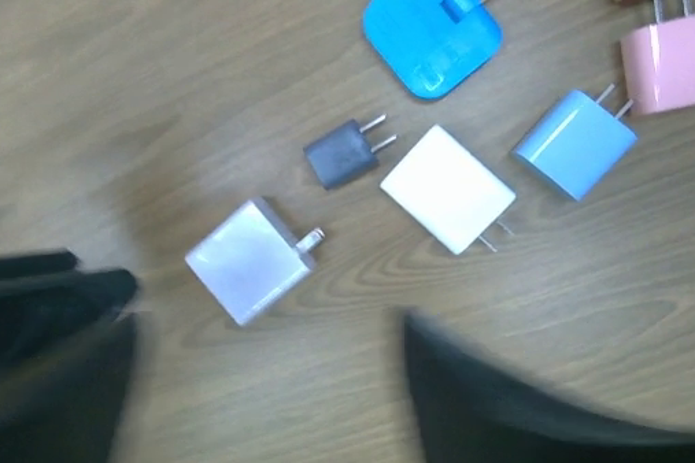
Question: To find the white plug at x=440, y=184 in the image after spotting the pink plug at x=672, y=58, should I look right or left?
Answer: left

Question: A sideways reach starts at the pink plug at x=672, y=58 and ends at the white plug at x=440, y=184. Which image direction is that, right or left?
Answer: left

